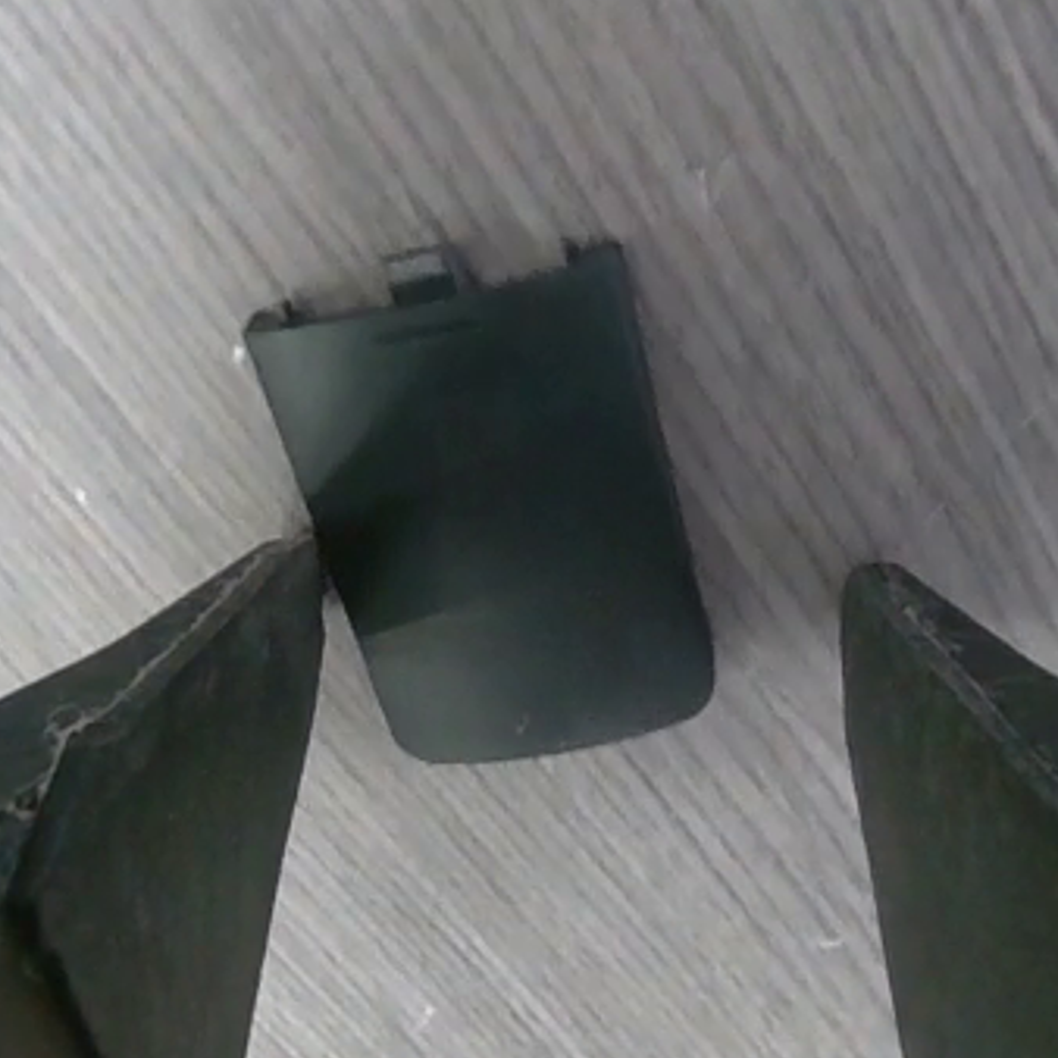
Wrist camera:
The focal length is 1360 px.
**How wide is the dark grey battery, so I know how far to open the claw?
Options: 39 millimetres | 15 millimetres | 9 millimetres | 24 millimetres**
39 millimetres

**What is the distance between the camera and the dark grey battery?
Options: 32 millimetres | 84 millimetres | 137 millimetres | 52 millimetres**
137 millimetres

